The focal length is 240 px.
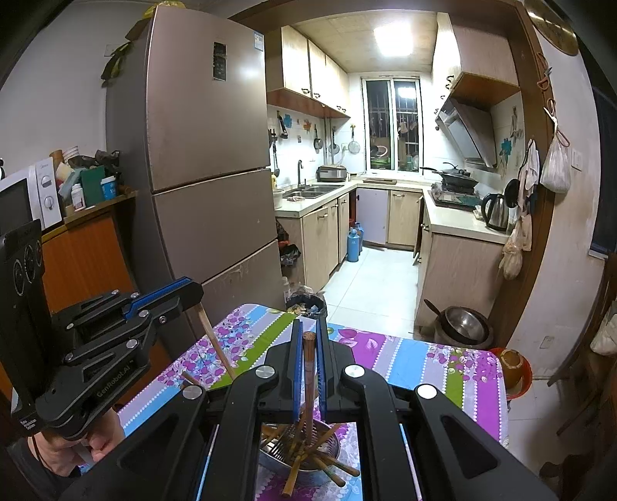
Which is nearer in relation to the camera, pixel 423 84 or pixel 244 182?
pixel 244 182

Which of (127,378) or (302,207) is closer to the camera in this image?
(127,378)

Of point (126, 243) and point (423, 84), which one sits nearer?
point (126, 243)

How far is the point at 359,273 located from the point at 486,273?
1317 millimetres

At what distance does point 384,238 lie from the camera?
277.0 cm

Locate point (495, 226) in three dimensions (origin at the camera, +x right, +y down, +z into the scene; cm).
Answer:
(110.1, -21.5, 105.7)

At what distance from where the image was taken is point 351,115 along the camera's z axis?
263.9 centimetres

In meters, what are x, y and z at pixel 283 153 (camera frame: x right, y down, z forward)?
(-0.231, -1.056, 2.125)

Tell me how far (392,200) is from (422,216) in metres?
0.45

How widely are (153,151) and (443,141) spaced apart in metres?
3.01

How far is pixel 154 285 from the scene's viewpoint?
82.6 cm

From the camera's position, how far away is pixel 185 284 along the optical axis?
152mm

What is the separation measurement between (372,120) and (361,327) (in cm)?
261.8

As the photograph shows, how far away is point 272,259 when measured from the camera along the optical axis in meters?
1.13

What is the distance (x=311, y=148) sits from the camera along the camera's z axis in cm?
260.4

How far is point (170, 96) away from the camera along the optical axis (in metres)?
0.49

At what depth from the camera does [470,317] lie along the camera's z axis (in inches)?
45.21
